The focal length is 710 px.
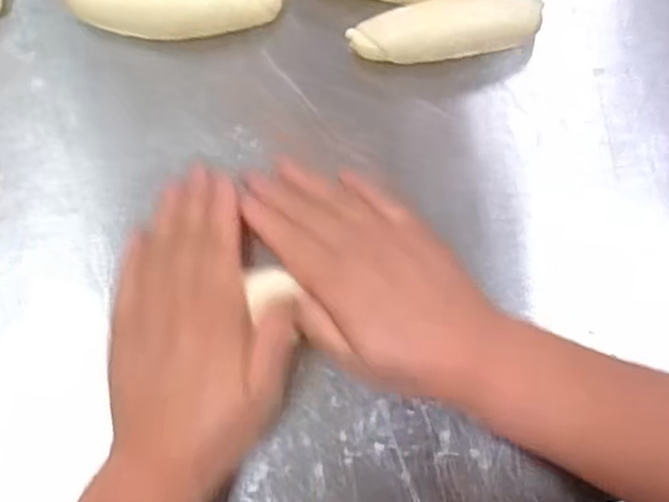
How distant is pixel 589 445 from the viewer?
32.4 centimetres

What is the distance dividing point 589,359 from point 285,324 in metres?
0.152

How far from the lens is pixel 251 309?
363 millimetres

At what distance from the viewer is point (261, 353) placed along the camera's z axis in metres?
0.359

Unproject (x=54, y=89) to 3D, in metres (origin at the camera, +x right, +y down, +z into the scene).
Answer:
(-0.148, -0.086, 0.434)

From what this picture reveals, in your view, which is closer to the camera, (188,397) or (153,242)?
(188,397)

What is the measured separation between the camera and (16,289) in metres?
0.417

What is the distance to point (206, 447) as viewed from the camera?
350 millimetres

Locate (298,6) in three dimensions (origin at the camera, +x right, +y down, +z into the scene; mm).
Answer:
(-17, -140, 438)

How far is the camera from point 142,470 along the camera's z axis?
346 mm

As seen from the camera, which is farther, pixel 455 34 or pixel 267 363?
pixel 455 34

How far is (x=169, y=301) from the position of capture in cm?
37.7

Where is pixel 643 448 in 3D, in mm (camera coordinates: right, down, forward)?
(145, 93, 306)

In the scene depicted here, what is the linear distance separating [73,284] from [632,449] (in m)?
0.305

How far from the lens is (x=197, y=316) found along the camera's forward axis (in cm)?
36.9

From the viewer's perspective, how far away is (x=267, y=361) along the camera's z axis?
36.0 centimetres

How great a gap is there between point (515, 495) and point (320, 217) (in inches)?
7.40

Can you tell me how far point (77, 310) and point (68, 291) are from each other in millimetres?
12

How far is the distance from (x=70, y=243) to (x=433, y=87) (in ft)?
0.729

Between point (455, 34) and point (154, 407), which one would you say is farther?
point (455, 34)

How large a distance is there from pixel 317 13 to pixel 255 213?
129mm
